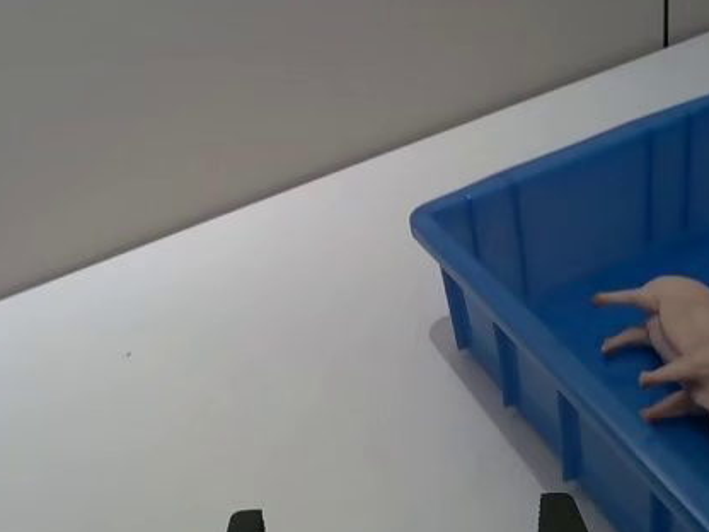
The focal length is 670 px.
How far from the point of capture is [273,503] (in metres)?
0.269

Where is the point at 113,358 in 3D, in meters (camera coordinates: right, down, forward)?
(-0.136, 0.052, 0.378)

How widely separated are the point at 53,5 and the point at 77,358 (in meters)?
0.218

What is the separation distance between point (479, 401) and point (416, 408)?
28 mm

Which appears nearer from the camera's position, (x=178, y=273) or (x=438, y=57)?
(x=178, y=273)

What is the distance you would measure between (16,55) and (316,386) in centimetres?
28.7

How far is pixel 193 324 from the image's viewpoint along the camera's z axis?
387 mm

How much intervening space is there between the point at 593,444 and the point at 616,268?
144mm

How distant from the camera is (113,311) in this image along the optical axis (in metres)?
0.419

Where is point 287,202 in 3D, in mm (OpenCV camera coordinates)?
(-48, -46, 489)

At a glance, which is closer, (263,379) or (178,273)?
(263,379)

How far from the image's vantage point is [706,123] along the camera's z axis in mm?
317

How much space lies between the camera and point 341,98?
51.1 centimetres

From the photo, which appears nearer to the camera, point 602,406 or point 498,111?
point 602,406

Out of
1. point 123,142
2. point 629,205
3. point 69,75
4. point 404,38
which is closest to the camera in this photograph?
point 629,205

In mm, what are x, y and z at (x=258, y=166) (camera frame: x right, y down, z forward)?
(-72, -74, 510)

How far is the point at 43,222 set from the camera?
1.547 ft

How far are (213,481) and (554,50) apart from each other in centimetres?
44.2

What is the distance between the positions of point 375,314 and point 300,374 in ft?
0.176

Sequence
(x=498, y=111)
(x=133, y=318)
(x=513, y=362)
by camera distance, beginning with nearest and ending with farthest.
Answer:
(x=513, y=362), (x=133, y=318), (x=498, y=111)

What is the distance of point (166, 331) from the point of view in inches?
15.30

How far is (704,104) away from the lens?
314 millimetres

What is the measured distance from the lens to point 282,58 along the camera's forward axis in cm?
48.4
